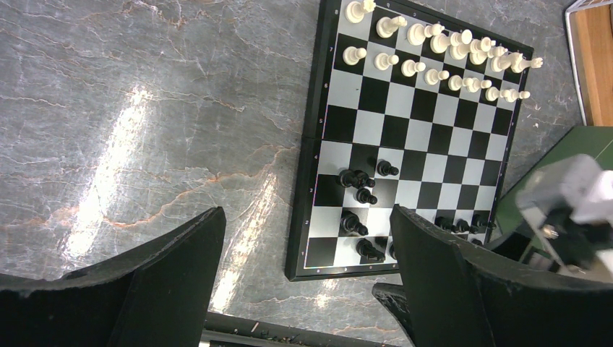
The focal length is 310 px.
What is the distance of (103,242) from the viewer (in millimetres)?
251

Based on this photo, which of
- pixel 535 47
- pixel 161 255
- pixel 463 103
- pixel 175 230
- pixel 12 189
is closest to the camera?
pixel 161 255

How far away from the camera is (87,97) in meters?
0.228

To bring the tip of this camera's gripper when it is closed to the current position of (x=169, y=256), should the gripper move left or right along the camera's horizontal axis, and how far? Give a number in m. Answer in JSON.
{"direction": "left", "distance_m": 0.039}

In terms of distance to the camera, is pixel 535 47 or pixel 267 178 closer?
pixel 267 178

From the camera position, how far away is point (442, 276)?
0.092 meters

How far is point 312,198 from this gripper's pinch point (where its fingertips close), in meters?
0.150

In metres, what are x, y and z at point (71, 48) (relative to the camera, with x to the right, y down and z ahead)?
(-0.171, -0.089, 0.219)

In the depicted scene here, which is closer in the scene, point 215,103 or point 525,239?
point 525,239

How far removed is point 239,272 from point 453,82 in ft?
0.972

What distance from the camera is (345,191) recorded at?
0.311 meters

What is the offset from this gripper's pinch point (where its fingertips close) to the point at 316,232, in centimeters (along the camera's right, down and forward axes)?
(0.6, 3.9, 15.8)

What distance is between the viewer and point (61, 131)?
0.742ft

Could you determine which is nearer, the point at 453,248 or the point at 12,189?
the point at 453,248

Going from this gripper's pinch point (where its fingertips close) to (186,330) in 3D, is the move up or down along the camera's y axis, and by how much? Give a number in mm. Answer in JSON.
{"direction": "down", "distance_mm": 32}

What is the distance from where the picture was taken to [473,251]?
9.0cm

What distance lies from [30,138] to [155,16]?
12.5 cm

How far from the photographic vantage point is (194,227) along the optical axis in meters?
0.111

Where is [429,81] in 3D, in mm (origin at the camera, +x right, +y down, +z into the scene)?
(121, -96, 321)

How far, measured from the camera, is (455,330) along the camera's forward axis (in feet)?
0.277

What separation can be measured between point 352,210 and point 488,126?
7.94 inches

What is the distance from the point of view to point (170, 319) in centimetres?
9.0

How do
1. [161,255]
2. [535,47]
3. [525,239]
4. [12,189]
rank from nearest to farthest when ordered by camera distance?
1. [161,255]
2. [525,239]
3. [12,189]
4. [535,47]

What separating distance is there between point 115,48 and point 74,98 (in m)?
0.047

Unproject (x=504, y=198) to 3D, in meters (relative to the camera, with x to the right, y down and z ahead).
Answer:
(0.267, 0.034, 0.429)

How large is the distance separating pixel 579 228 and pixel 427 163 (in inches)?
8.66

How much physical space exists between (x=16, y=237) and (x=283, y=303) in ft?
0.755
